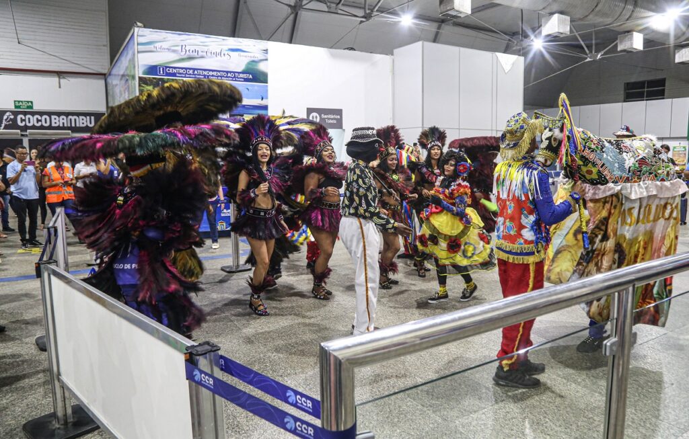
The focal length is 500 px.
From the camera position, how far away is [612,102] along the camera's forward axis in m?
21.0

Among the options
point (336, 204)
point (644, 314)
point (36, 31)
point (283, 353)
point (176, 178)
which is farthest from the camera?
point (36, 31)

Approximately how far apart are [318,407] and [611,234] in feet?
9.12

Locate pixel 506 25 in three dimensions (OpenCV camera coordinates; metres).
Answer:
(5.64, -6.72, 17.50)

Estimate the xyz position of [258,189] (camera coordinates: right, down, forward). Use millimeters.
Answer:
(-790, -270, 4605)

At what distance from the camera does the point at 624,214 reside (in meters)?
3.16

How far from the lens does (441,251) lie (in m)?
4.92

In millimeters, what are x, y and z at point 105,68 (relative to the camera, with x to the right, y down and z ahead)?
(-6384, -4023, 13461)

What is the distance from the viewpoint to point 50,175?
8117mm

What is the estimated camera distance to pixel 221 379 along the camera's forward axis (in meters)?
1.24

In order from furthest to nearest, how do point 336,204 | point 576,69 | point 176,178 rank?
1. point 576,69
2. point 336,204
3. point 176,178

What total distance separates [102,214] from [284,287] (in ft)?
10.00

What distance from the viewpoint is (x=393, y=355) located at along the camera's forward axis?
1007mm

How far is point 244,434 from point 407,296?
288cm

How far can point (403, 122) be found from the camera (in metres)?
9.93

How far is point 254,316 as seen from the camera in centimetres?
462

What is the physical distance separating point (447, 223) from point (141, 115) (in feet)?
9.69

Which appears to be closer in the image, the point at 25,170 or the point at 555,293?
the point at 555,293

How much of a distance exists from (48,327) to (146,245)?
62 cm

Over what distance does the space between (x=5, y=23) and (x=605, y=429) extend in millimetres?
14894

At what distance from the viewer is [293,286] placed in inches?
225

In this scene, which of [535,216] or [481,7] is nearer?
[535,216]

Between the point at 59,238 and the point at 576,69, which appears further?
the point at 576,69
